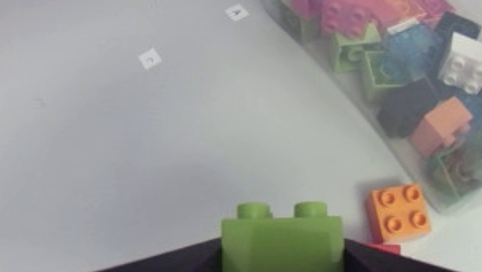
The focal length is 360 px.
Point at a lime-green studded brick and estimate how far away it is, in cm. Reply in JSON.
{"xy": [281, 244], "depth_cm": 9.0}
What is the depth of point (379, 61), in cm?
19.3
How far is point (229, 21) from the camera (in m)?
0.292
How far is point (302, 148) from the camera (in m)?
0.241
